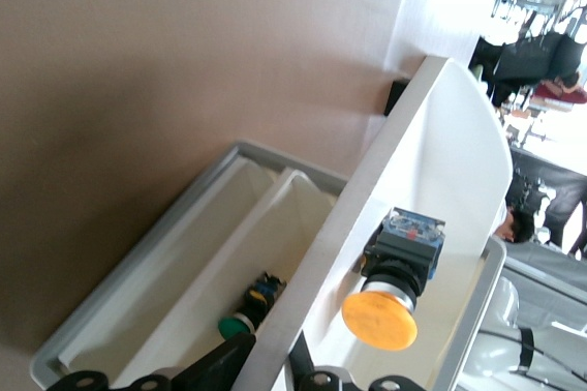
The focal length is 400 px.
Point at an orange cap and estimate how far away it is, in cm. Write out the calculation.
Position in the image: (376, 317)
Edges: (353, 294), (406, 347)
Size in the image = sqrt((406 - 353)^2 + (347 - 294)^2) = 75 px
Actual size ≈ 3.6 cm
Depth = focal length * actual size / size in the image = 400 * 3.6 / 75 = 19.2 cm
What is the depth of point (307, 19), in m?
0.46
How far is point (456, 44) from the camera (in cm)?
111.0
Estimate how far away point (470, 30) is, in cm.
118.7
